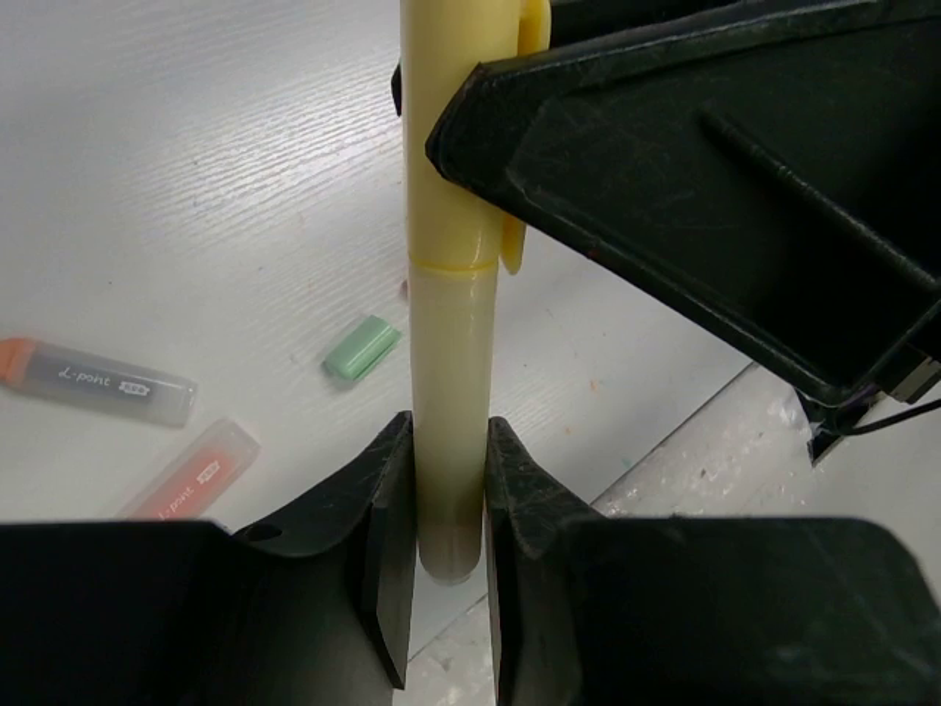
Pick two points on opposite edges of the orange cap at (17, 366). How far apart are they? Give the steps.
Physical size ~ 2.2 cm
Endpoints: (17, 339), (17, 384)
Size in the image = 384 - 339 = 45 px
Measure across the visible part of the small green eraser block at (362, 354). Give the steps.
Physical size ~ 2.4 cm
Endpoints: (345, 337), (374, 366)
Size in the image = sqrt((374 - 345)**2 + (366 - 337)**2) = 41 px
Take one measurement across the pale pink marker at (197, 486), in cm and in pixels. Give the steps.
Physical size ~ 2.9 cm
Endpoints: (174, 461), (212, 501)
Size in the image = sqrt((212 - 174)**2 + (501 - 461)**2) = 55 px
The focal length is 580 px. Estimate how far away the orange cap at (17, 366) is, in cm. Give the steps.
Depth = focal length * physical size / size in the image = 580 * 2.2 / 45 = 28.4 cm
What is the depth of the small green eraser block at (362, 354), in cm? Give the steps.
Depth = focal length * physical size / size in the image = 580 * 2.4 / 41 = 34.0 cm
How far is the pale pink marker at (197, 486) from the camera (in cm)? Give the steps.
Depth = focal length * physical size / size in the image = 580 * 2.9 / 55 = 30.6 cm
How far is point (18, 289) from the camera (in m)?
0.272
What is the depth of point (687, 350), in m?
0.448
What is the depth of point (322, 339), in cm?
33.2
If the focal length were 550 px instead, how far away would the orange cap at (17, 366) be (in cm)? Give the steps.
Depth = focal length * physical size / size in the image = 550 * 2.2 / 45 = 26.9 cm
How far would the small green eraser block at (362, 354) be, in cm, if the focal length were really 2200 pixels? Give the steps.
Depth = focal length * physical size / size in the image = 2200 * 2.4 / 41 = 128.8 cm
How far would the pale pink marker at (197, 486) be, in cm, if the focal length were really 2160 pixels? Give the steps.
Depth = focal length * physical size / size in the image = 2160 * 2.9 / 55 = 113.9 cm
